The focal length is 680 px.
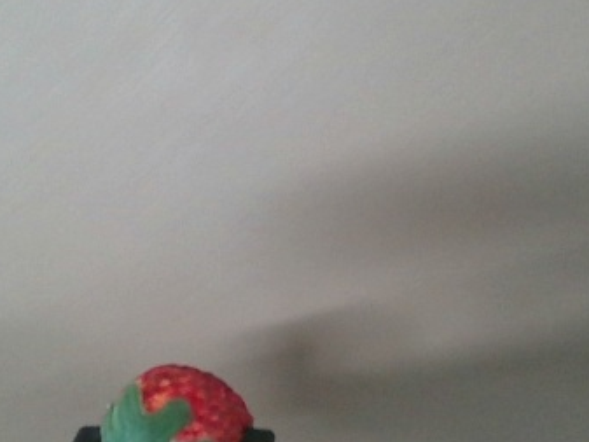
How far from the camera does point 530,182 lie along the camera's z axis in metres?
0.21

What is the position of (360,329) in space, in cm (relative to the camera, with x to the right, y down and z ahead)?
(2.1, 3.5, 22.0)

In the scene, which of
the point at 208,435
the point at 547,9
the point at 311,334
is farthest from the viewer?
the point at 311,334

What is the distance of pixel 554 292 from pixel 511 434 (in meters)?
0.05

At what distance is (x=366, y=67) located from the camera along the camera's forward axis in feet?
0.68

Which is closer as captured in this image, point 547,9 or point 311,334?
point 547,9

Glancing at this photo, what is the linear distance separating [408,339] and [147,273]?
8.7 centimetres

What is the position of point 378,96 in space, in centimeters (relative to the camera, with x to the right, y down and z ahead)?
(2.5, -3.7, 20.8)

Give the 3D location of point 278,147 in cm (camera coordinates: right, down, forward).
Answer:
(-0.5, -2.3, 21.3)

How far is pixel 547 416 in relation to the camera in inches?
8.57

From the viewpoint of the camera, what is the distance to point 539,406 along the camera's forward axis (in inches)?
8.56

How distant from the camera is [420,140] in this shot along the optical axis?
8.21 inches

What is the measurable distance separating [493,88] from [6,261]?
0.17 metres

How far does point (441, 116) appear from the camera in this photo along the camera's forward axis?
20.7 cm

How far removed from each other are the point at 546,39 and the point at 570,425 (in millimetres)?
117

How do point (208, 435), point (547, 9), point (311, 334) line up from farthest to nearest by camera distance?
point (311, 334), point (547, 9), point (208, 435)

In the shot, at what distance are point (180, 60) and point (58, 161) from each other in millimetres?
54

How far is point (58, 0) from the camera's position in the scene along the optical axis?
21.2cm

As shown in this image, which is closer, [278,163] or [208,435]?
[208,435]

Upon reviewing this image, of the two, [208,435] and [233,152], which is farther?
[233,152]

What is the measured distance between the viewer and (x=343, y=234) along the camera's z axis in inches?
8.48

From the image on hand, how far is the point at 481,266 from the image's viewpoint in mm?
213

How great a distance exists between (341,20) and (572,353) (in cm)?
12.3
